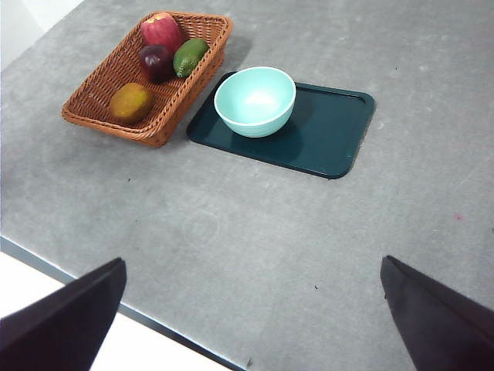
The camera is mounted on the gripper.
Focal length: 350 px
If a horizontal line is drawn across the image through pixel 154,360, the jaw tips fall above it.
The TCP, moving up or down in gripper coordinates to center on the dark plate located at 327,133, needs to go 4.3 centimetres down.
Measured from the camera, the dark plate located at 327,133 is 51.4 centimetres away.
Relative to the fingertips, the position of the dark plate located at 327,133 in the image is higher.
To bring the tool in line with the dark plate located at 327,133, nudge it right.
